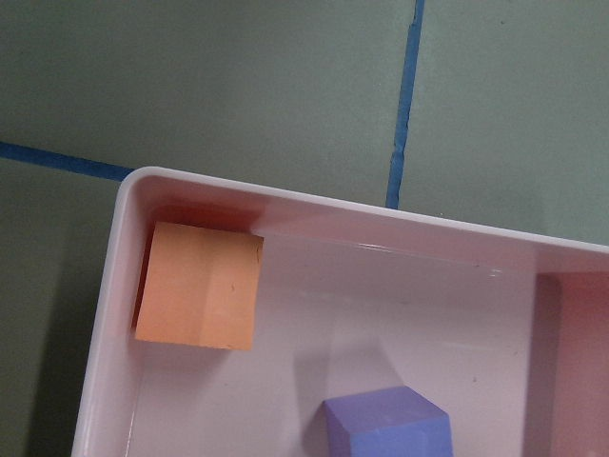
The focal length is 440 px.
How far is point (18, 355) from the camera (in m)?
0.274
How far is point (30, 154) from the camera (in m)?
0.285
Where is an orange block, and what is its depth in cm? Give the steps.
Location: (204, 270)
Endpoints: (193, 344), (207, 229)
Apparent span = sqrt((207 - 193)^2 + (344 - 229)^2) = 116 px
Physical span ≈ 6.2 cm
Depth = focal length * physical span / apparent span = 440 * 6.2 / 116 = 23.5 cm
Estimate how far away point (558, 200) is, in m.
0.359
